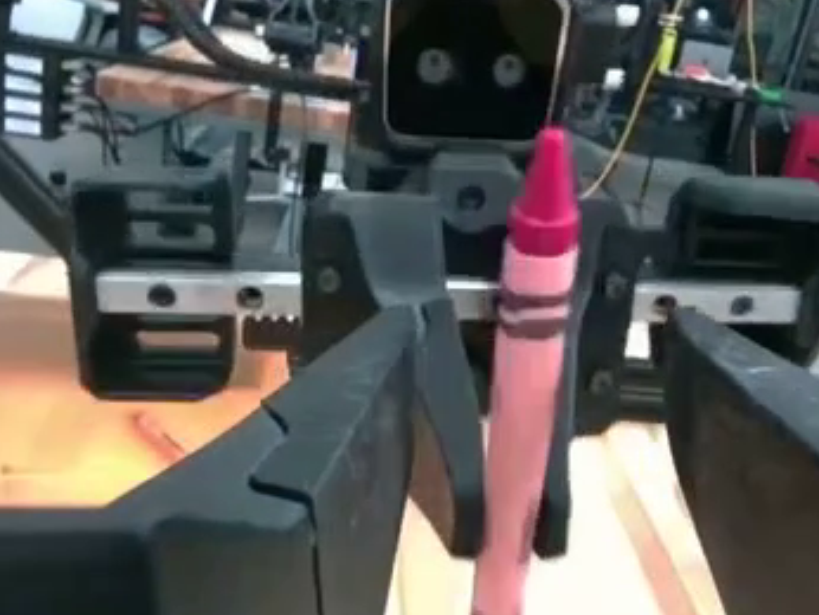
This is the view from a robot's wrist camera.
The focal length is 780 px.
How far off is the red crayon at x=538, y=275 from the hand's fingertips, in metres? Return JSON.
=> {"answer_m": 0.022}
